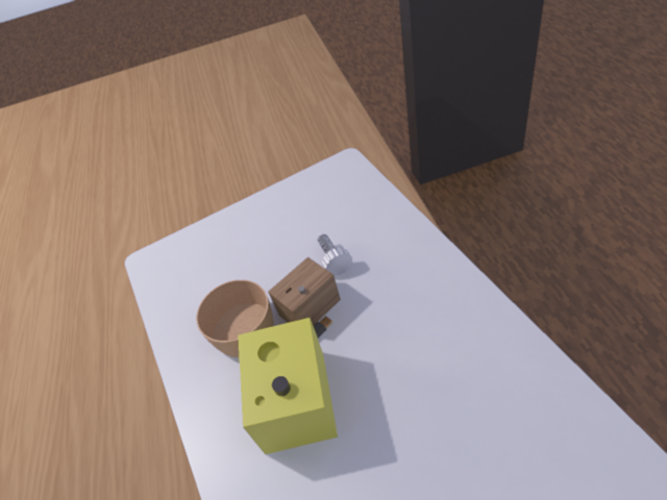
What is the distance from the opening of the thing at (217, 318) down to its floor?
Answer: 4.2 cm
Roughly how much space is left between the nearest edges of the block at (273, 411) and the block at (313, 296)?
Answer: 2.9 cm
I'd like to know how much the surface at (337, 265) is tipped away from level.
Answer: 90 deg
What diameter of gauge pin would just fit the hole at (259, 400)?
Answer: 1.0 cm
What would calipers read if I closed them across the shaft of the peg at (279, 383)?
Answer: 1.6 cm
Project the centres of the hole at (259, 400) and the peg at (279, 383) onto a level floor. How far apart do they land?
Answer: 2.4 cm
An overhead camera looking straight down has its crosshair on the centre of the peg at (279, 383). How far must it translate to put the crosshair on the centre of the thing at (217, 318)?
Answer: 14.2 cm
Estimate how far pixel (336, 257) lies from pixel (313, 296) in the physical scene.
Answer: 7.1 cm
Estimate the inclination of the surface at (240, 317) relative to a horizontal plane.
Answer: 0 deg
